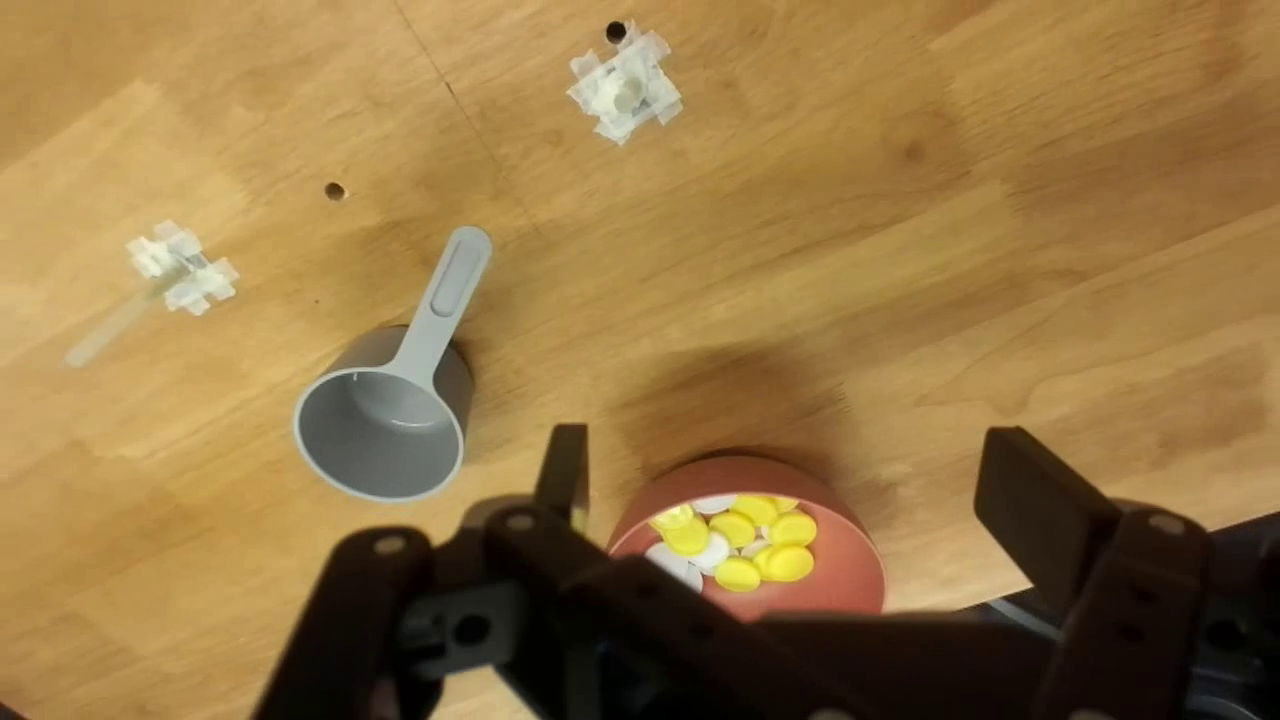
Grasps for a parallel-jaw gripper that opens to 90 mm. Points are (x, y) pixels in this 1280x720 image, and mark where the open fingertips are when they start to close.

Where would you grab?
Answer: [[313, 361], [481, 410]]

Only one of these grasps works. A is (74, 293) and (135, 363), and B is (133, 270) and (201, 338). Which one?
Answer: A

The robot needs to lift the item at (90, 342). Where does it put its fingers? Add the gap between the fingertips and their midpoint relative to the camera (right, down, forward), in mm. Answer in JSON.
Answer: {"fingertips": [[88, 299], [131, 352]], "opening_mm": 29, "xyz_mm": [-241, -17, 332]}

